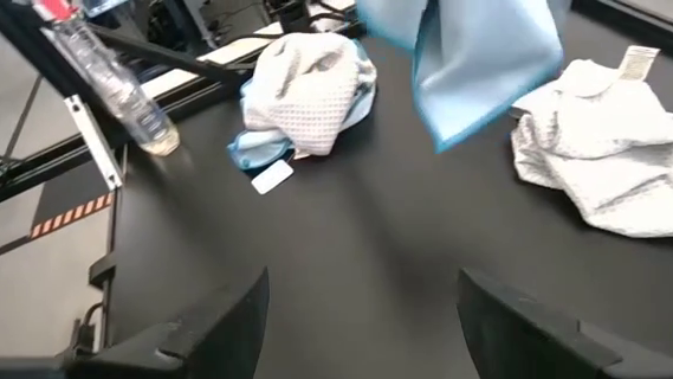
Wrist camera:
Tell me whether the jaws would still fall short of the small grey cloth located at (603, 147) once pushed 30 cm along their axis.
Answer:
Nope
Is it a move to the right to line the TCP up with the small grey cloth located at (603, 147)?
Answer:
Yep
